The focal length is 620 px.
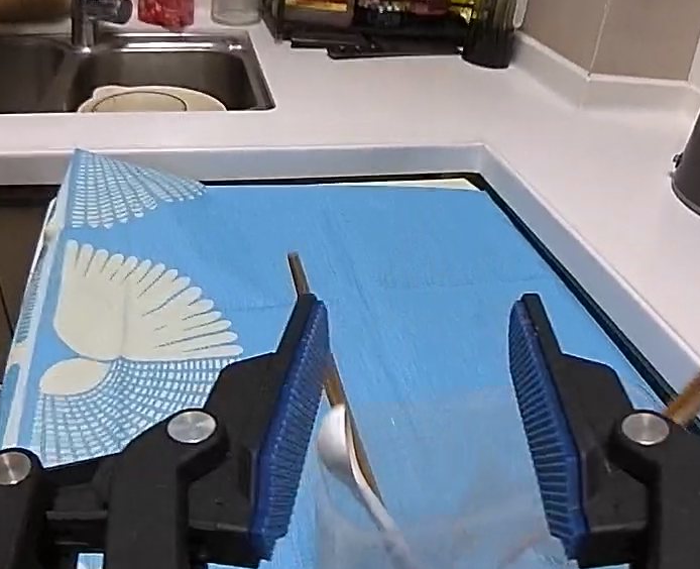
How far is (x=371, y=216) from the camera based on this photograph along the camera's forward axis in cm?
64.0

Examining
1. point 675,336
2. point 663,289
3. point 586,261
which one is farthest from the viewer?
point 586,261

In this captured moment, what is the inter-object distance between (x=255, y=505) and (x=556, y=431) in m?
0.04

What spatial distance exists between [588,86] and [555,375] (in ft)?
2.82

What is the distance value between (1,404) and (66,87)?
0.58 m

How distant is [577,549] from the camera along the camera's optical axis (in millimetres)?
70

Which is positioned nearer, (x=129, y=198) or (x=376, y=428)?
(x=376, y=428)

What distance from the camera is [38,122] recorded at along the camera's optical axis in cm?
63.1

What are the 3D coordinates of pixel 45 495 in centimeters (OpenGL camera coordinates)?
(-4.2, -3.1, -7.5)

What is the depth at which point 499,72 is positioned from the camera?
0.97m

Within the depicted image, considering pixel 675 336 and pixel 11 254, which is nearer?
pixel 675 336

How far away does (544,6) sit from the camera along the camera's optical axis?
898mm

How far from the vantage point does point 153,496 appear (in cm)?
7.2

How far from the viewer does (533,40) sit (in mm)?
942

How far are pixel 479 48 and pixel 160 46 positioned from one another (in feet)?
1.78

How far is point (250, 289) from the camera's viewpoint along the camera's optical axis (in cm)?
52.7

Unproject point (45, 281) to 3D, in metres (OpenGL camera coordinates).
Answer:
(-0.247, -0.008, -0.464)

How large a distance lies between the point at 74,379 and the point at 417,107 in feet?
1.87

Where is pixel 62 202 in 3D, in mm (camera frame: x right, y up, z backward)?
(-274, 66, -540)

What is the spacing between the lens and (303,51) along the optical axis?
941 millimetres

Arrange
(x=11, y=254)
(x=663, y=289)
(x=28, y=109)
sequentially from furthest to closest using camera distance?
(x=28, y=109), (x=11, y=254), (x=663, y=289)

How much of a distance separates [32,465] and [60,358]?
38.0 cm

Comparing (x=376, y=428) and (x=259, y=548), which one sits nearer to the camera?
(x=259, y=548)
